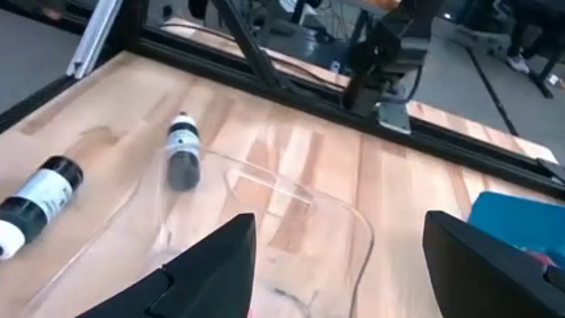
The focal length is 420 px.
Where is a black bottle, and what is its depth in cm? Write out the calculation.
Pixel: (30, 207)
Opposite edges: (3, 201), (37, 235)
Apparent span = √((37 − 3)² + (235 − 201)²) = 48 px
True span ≈ 3.5 cm
Depth = focal length × true span / apparent span = 420 × 3.5 / 48 = 30.6 cm
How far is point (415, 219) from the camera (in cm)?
51.2
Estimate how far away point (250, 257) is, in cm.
9.9
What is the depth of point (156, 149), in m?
0.469
